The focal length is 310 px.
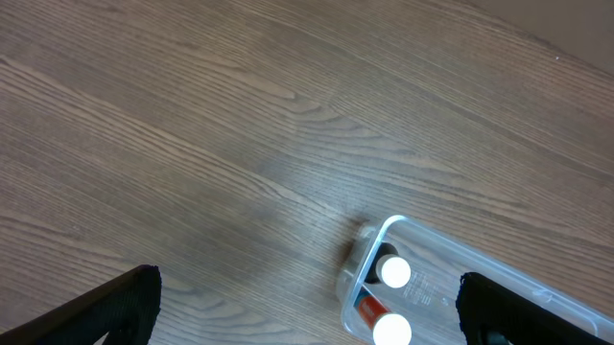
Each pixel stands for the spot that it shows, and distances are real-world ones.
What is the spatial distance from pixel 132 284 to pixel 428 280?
0.417 metres

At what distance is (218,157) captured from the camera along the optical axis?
0.405 metres

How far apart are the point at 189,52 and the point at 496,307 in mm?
441

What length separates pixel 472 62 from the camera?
46.6cm

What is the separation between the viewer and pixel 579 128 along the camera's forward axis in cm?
47.7

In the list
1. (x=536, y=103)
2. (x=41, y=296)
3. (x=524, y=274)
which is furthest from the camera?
(x=536, y=103)

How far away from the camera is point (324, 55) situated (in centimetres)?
43.8

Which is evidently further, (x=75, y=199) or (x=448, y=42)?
(x=448, y=42)

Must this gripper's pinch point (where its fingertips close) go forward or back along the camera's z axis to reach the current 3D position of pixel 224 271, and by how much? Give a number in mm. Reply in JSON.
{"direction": "forward", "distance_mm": 296}

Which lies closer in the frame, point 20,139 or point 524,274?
point 20,139

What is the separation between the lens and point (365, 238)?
418 millimetres

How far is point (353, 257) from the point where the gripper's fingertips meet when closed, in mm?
333

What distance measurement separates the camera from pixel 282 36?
434mm

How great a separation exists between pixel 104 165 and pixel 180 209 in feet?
0.360

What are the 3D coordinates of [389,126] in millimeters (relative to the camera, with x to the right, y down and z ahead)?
(113, -65, 438)

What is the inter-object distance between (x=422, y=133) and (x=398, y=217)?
0.126 m

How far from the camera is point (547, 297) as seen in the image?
1.430ft

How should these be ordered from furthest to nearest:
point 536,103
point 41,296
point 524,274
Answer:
point 536,103 > point 524,274 > point 41,296

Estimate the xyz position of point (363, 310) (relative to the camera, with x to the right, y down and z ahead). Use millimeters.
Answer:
(55, 138, 311)

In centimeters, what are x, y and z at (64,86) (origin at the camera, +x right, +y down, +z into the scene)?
(-30.9, -11.0, 39.1)

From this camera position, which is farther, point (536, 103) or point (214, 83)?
point (536, 103)

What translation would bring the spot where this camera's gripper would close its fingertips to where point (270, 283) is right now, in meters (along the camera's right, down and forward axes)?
(-0.048, 0.106, 0.301)

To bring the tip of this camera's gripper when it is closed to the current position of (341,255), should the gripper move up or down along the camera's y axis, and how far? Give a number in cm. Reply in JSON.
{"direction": "down", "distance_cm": 7.5}

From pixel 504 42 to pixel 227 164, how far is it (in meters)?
0.455

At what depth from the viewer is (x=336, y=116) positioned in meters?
0.430

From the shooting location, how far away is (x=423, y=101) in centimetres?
44.9

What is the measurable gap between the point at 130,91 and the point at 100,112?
0.046 m
